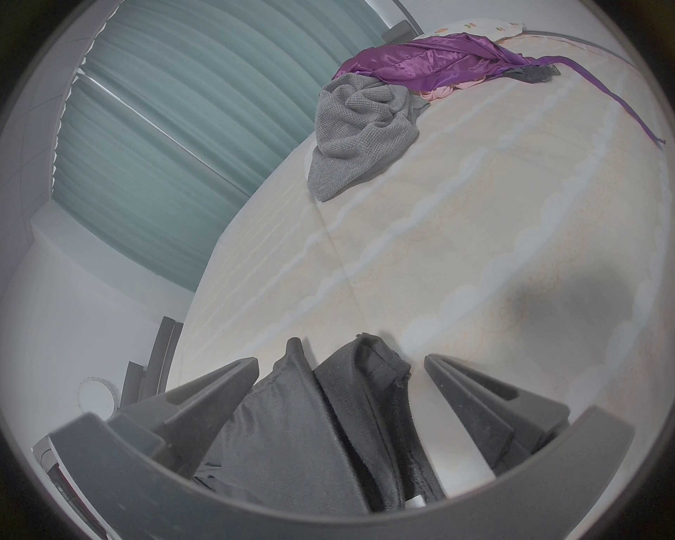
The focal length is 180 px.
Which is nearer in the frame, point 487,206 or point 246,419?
point 487,206

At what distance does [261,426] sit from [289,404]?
0.048m

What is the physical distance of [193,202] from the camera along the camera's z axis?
1.338 m

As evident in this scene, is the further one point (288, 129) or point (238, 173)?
point (238, 173)

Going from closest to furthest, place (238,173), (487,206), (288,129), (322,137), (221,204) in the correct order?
(487,206) < (322,137) < (288,129) < (238,173) < (221,204)

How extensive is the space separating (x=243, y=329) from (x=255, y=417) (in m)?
0.129

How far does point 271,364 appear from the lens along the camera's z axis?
16.7cm

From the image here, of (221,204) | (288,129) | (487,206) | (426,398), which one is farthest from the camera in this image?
(221,204)

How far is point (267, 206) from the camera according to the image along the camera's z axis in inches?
20.59

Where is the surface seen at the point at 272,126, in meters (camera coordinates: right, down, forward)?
(-0.465, -1.036, 1.068)

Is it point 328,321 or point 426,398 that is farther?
point 328,321

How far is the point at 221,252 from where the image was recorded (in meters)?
0.742

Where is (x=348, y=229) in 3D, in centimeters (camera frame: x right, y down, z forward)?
(1.2, -4.3, 18.7)

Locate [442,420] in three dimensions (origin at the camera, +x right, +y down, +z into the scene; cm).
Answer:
(5.1, 7.4, 6.6)

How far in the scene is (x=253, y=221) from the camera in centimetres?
55.2

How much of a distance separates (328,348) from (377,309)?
4.9 centimetres

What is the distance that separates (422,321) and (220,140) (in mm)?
1665

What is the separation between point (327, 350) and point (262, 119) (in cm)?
153.4

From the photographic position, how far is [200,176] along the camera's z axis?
119.8cm

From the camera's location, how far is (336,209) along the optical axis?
22.2cm

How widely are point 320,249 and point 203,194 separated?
1725 mm

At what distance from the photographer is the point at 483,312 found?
78 millimetres

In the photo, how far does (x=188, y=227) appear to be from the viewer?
1.505m
